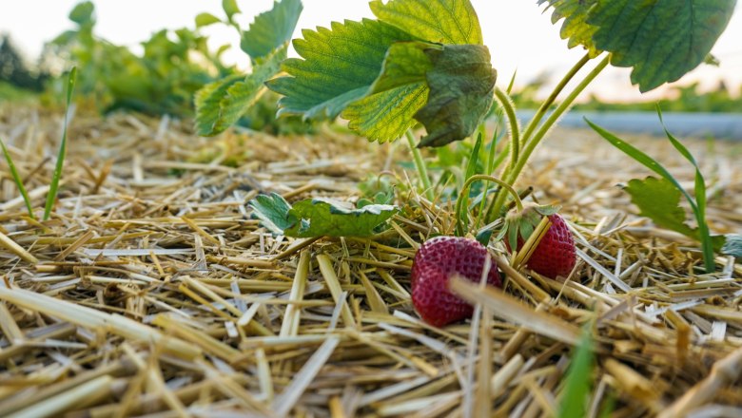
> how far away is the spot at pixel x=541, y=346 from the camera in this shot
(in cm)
approx. 25.9 centimetres
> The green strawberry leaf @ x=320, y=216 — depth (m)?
approx. 0.293 metres
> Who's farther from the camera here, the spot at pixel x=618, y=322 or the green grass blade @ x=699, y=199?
the green grass blade @ x=699, y=199
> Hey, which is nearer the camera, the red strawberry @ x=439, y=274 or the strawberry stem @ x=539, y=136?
the red strawberry
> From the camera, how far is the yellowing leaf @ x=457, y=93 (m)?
approx. 0.278 metres
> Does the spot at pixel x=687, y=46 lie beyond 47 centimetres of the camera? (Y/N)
N
